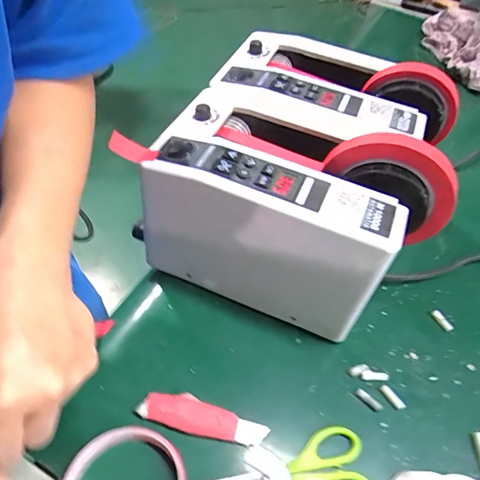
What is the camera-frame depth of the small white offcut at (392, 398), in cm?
36.3
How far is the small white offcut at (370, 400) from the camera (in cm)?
36.2
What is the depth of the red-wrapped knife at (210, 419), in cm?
33.9
